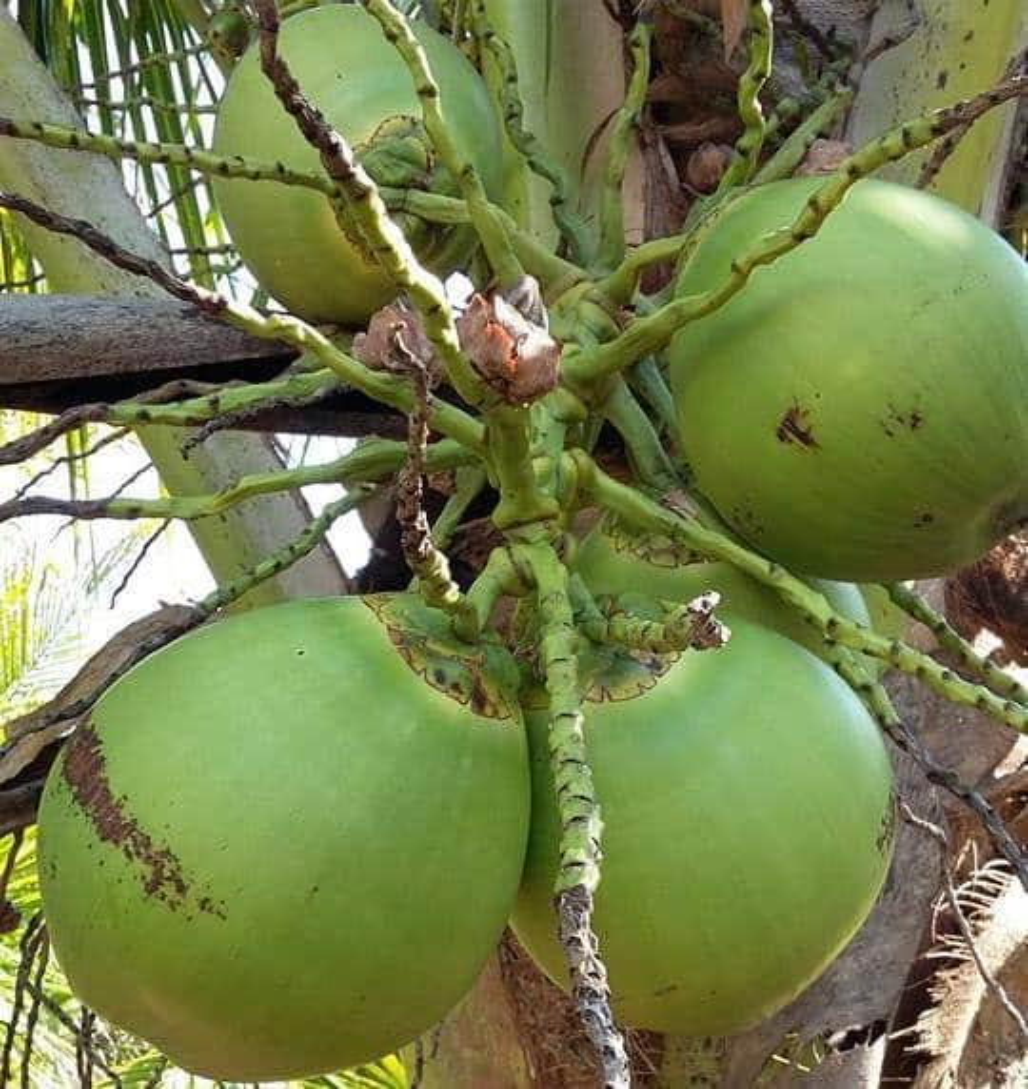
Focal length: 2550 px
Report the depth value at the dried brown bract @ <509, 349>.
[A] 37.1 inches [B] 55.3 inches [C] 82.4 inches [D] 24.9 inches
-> A
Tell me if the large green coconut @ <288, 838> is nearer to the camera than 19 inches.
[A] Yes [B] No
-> B
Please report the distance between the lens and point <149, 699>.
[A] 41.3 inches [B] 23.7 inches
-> A
